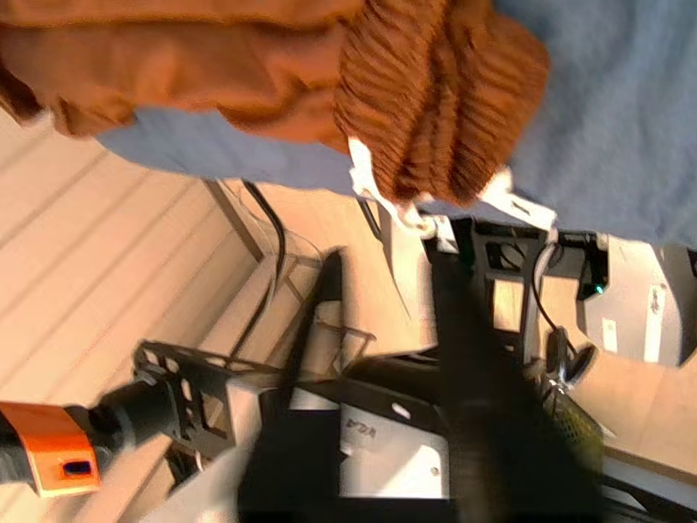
Give the depth of the waistband at pixel (441, 95) relative to the camera.
A: 458 mm
B: 211 mm
C: 2158 mm
D: 994 mm

B

distance from camera to pixel (261, 271)?
A: 930 mm
B: 1811 mm

B

What's the straight distance from pixel (131, 71) over to pixel (162, 219)?
A: 1274 mm
B: 818 mm
C: 1984 mm
D: 525 mm

A

Which is nearest the camera out of pixel (117, 232) and pixel (445, 175)?
A: pixel (445, 175)
B: pixel (117, 232)

A

Give the 3D distance separating pixel (56, 374) and the waistband at pixel (441, 95).
A: 517 mm
B: 2237 mm
C: 842 mm
D: 1372 mm

D

Is pixel (20, 209) nearer than 700 mm to the camera or not?
A: No
B: Yes

A

Depth of pixel (162, 219) from the viewer?
A: 731 mm
B: 1480 mm

B

